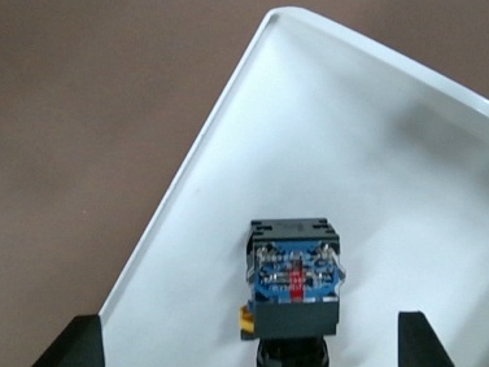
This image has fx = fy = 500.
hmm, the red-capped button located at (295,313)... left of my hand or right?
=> right
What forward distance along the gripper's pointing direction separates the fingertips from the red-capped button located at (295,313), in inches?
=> approximately 0.7 in
